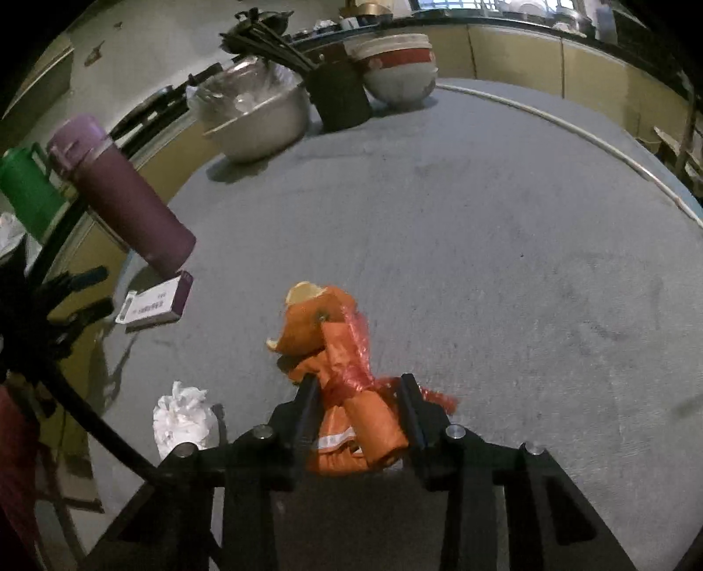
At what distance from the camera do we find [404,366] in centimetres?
13.2

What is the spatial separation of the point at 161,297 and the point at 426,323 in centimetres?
22.9

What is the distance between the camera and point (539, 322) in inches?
4.68

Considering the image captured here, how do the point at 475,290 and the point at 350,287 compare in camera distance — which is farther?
the point at 350,287

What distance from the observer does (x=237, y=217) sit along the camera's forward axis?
0.259 metres

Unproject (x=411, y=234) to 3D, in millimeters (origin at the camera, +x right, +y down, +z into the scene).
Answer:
(38, -50, 173)

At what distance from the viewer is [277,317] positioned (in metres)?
0.171

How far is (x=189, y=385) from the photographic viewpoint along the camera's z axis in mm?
166

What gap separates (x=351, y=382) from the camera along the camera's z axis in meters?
0.106

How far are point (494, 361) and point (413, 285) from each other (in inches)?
2.46

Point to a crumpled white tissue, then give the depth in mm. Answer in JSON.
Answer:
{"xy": [182, 417], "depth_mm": 129}

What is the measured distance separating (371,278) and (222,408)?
125 millimetres

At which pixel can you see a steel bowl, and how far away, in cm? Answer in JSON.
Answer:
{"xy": [259, 118], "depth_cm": 26.5}

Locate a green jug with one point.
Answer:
[26, 193]

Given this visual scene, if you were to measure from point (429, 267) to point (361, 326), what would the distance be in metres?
0.059

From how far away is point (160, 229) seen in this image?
0.221m

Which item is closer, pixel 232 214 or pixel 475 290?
pixel 475 290

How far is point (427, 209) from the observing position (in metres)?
0.182

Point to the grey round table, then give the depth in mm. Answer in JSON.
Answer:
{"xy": [483, 219], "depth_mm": 163}

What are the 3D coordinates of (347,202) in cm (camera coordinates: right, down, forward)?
(-0.6, -8.9, 21.1)

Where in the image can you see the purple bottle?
[123, 197]

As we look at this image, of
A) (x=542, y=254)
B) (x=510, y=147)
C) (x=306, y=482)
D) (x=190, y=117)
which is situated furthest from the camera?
(x=190, y=117)
